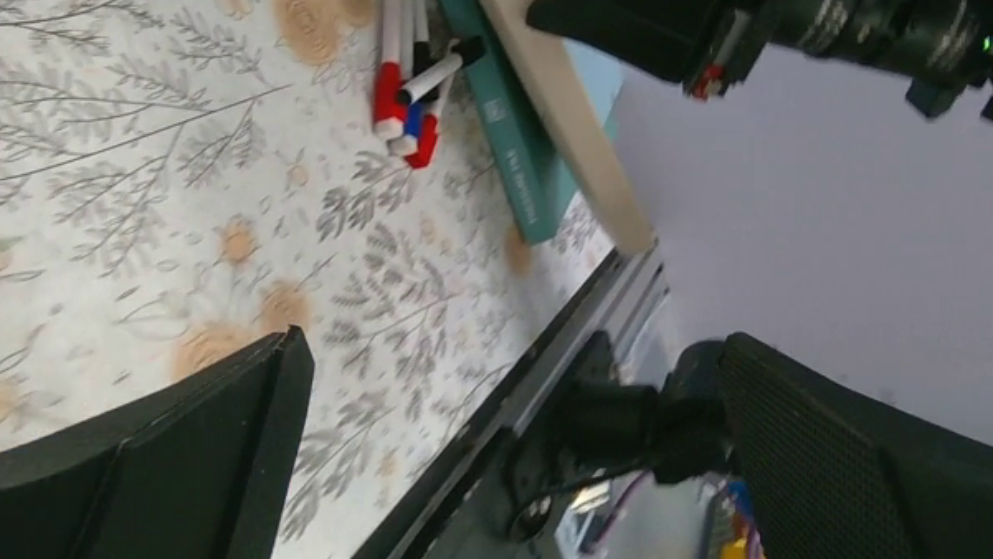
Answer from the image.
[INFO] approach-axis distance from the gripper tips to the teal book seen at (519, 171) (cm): 27.4
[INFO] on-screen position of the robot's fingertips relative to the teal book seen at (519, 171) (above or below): below
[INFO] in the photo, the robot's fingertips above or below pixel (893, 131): below
